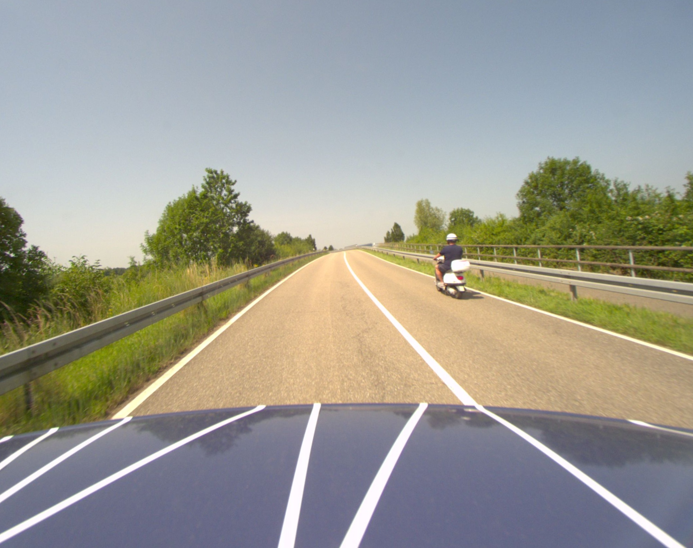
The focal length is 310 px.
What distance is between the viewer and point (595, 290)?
21.4ft

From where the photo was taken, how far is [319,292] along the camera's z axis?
35.9ft

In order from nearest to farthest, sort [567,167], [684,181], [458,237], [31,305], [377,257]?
[31,305] → [684,181] → [567,167] → [458,237] → [377,257]

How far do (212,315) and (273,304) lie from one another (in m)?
2.78

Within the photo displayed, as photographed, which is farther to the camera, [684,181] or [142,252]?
[142,252]

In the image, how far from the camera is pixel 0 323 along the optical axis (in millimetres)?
5573

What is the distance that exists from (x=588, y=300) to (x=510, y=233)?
1267 cm

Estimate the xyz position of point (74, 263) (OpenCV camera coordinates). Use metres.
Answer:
(-11.55, -0.39, 12.25)

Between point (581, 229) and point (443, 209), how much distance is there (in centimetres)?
4057

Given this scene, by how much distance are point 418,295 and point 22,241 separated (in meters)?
10.7

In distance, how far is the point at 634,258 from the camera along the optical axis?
10.8m

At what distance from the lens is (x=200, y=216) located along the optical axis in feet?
62.8

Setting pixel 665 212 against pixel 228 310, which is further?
pixel 665 212

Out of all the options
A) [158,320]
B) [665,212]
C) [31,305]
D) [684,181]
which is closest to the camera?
[158,320]

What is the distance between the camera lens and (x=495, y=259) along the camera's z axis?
1946cm

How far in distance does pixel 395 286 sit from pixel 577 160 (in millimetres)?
13425

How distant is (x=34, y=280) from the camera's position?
6.60 meters

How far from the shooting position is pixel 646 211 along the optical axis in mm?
11114

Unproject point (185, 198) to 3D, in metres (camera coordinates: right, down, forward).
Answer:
(-10.21, -4.71, 18.49)

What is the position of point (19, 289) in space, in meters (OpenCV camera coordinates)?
(-7.29, 0.36, 6.38)

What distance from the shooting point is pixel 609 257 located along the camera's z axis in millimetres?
11857

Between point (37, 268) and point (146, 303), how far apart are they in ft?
10.4

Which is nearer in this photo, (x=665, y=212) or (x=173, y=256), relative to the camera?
(x=665, y=212)
